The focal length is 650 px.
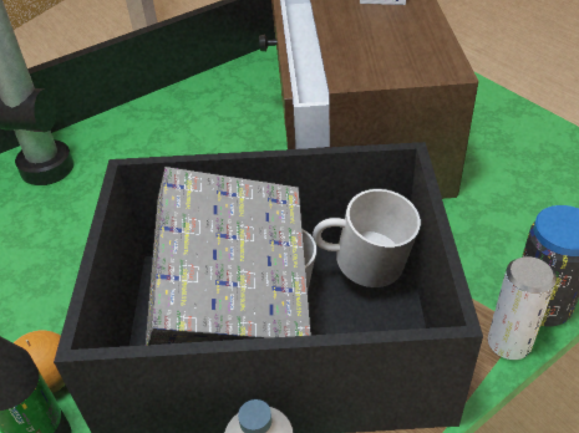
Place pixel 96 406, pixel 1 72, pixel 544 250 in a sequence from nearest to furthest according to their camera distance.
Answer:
pixel 96 406
pixel 544 250
pixel 1 72

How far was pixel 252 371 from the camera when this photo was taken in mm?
626

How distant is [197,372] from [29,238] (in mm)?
470

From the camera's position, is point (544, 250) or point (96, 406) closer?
point (96, 406)

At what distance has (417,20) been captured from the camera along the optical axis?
97.8 centimetres

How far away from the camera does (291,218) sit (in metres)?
0.758

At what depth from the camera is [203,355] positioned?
0.604m

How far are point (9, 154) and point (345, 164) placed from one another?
62.7cm

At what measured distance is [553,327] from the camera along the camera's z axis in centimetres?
80.5

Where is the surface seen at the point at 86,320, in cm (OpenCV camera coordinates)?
(-20.6, 10.6, 66.3)

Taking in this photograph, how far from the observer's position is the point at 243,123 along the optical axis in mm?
1154

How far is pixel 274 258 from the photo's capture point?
71.6 cm

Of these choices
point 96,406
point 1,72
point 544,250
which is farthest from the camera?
point 1,72

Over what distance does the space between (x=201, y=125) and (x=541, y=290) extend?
68.3 cm

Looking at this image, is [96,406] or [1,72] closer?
[96,406]

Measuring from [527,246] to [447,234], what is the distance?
0.423ft

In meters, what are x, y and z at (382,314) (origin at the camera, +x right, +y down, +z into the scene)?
(0.121, 0.126, 0.831)

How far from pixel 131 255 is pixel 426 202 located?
386mm

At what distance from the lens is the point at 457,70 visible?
0.872m

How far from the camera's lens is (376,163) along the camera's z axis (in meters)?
0.822

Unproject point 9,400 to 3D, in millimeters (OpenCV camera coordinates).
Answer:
(-267, 175, 626)

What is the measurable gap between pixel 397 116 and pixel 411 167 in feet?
0.288
